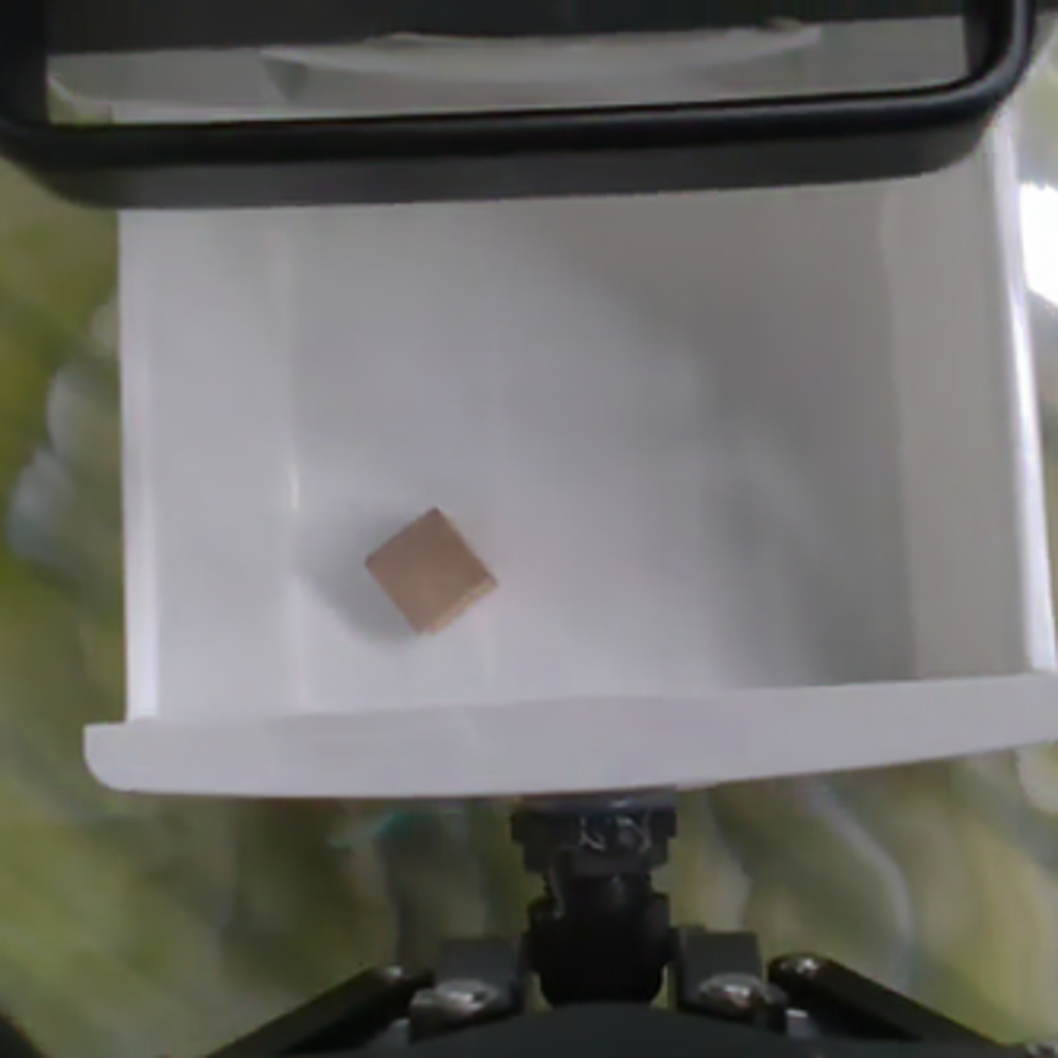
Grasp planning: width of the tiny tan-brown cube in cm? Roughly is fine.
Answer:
2 cm
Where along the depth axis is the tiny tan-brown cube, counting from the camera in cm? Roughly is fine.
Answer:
29 cm
